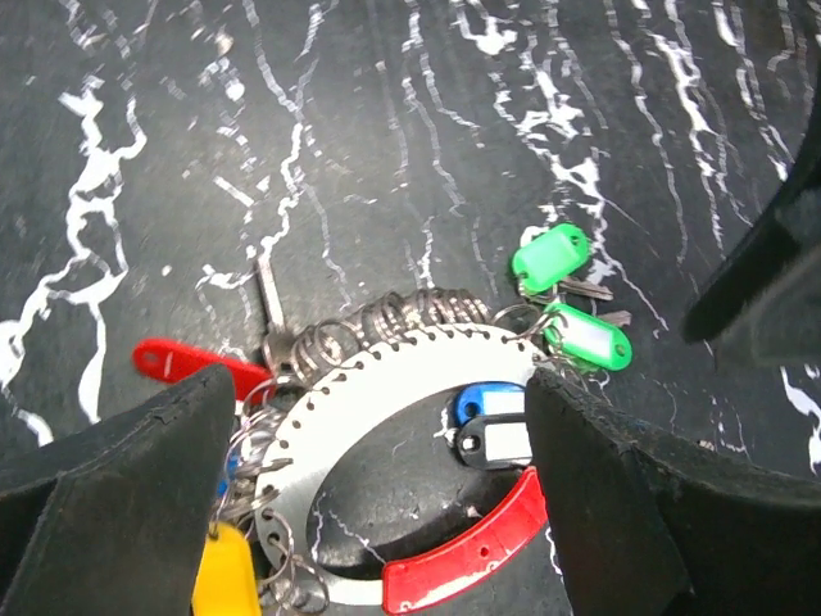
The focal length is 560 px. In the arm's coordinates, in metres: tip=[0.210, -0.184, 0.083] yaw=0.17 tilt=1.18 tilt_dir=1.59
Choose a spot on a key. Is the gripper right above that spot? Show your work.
Key: pixel (277, 343)
Spot straight below the gripper: (327, 401)
Error right in the picture ≈ -0.018 m
Error up in the picture ≈ 0.021 m
Picture right, in the arm's axes = (cos(yaw), sin(yaw)) = (cos(0.17), sin(0.17)) = (0.986, 0.169)
Picture up, in the arm's axes = (-sin(yaw), cos(yaw)) = (-0.169, 0.986)
Move = error right · picture right + error up · picture up = -0.018 · (0.986, 0.169) + 0.021 · (-0.169, 0.986) = (-0.021, 0.018) m
Goal = tip + move = (0.210, -0.184) + (-0.021, 0.018) = (0.189, -0.166) m
Distance to move = √((-0.021)² + 0.018²) = 0.028 m
Lined up (within 0.02 m)? 0.028 ≥ 0.02, so no
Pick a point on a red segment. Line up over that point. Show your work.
Red segment: pixel (429, 578)
Spot straight below the gripper: (327, 401)
Error right in the picture ≈ 0.039 m
Error up in the picture ≈ -0.059 m
Picture right, in the arm's axes = (cos(yaw), sin(yaw)) = (cos(0.17), sin(0.17)) = (0.986, 0.169)
Picture up, in the arm's axes = (-sin(yaw), cos(yaw)) = (-0.169, 0.986)
Move = error right · picture right + error up · picture up = 0.039 · (0.986, 0.169) + (-0.059) · (-0.169, 0.986) = (0.048, -0.052) m
Goal = tip + move = (0.210, -0.184) + (0.048, -0.052) = (0.258, -0.236) m
Distance to move = √(0.048² + (-0.052)²) = 0.071 m
Lined up before the move (within 0.02 m)? 0.071 ≥ 0.02, so no
